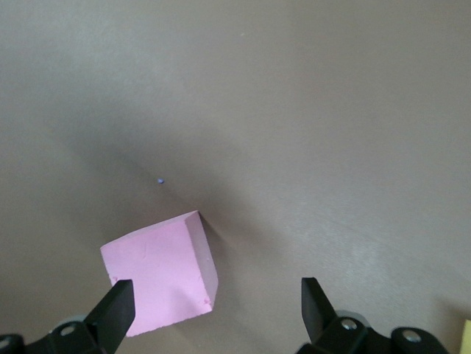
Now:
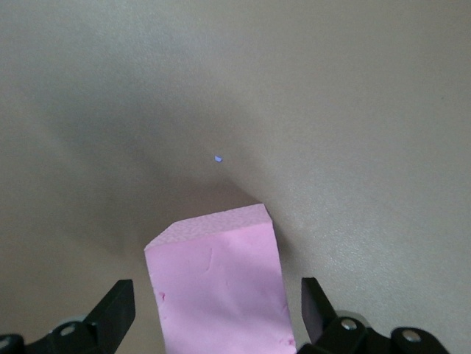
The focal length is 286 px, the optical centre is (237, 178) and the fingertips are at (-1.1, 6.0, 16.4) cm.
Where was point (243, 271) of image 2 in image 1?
[168, 256]
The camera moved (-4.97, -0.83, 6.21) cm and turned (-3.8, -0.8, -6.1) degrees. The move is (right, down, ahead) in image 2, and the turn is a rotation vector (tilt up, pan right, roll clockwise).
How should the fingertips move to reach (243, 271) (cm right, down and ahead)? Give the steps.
Same point in image 1: (168, 256)
Lens distortion: small
With the camera's turn undone = (168, 256) rotated by (3.8, 0.8, 6.1) degrees = (166, 228)
Parallax in x = 166 - 243 = -77 px
Pixels from centre = 166 - 237 = -71 px
Depth = (focal length * move right - pixels from centre * move ahead) / parallax = (286 * (-4.97) - (-71) * 6.21) / (-77) = (-1421.42 - (-440.91)) / (-77) = -980.51 / (-77) = 12.7 cm
Right of the camera = (x - centre x) * depth / focal length = (243 - 237) * 12.7 / 286 = 0.3 cm
Down from the camera = (y - centre y) * depth / focal length = (271 - 178) * 12.7 / 286 = 4.1 cm
From the fingertips = (right, down, depth) - fingertips = (0.3, 4.1, 12.7) - (-1.1, 6.0, 16.4) = (1.4, -1.9, -3.7) cm
Would the fingertips close on that exact spot? no
